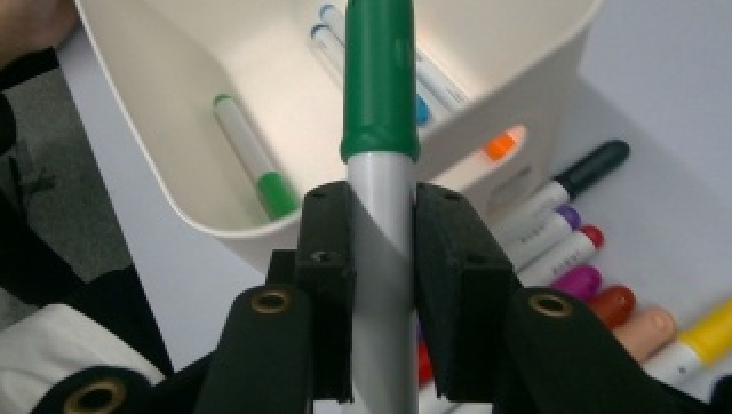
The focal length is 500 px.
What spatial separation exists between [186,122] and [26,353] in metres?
0.27

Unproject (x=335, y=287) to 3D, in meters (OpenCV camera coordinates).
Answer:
(-0.005, 0.012, 0.072)

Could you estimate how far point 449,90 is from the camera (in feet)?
1.04

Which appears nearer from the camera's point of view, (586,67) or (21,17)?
(586,67)

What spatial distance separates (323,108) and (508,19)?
13.8 centimetres

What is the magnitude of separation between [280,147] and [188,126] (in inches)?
3.08

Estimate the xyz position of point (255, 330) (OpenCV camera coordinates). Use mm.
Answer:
(-14, 16, 63)

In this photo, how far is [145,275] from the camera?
1.055 feet

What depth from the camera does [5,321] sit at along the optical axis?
1140 mm

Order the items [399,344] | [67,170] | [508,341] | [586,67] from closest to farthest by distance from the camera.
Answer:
[508,341], [399,344], [586,67], [67,170]

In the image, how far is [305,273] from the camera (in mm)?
73

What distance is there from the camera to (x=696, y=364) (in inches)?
9.33

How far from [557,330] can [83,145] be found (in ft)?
4.96

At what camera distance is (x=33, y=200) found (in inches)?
50.15

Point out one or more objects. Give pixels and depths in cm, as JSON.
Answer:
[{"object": "green-capped marker", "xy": [378, 58], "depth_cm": 10.1}]

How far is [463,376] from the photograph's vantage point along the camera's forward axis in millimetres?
76

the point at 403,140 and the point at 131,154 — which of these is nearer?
the point at 403,140

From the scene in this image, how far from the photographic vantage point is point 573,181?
28.1 cm
